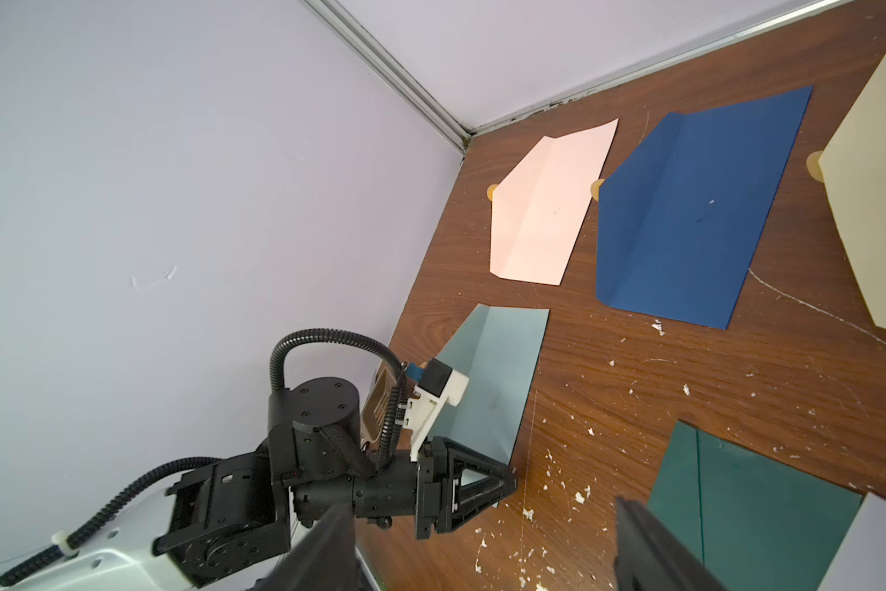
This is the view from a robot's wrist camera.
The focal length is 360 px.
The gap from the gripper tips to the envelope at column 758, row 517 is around 0.272 m.
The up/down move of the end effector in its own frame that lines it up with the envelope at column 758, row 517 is 0.145 m down.
